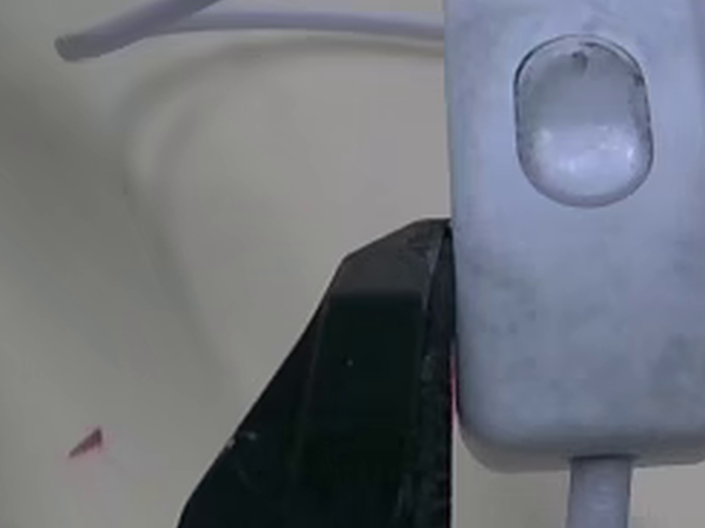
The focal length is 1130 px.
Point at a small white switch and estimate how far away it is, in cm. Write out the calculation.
Location: (594, 176)
Edge pixels: (518, 125), (650, 118)
Size in the image = sqrt((650 - 518)^2 + (125 - 118)^2) = 132 px
True size ≈ 1.1 cm
Distance = focal length * true size / size in the image = 1130 * 1.1 / 132 = 9.4 cm
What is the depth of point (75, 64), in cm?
25.8
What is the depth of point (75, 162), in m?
0.240
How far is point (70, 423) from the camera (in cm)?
20.3
